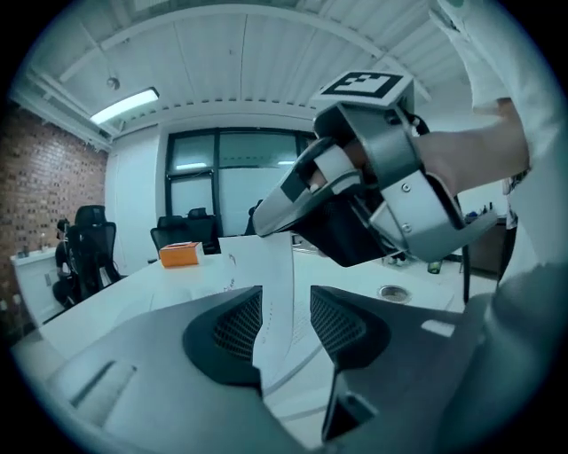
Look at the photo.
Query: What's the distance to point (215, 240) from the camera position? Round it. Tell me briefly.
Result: Around 203 centimeters.
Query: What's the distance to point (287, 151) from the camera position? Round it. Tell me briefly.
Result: Around 242 centimeters.
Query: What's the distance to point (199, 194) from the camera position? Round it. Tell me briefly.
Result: Around 201 centimeters.
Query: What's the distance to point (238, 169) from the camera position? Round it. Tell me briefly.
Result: Around 220 centimeters.
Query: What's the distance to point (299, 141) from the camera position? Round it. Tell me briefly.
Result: Around 243 centimeters.
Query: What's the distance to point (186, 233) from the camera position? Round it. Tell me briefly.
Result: Around 139 centimeters.
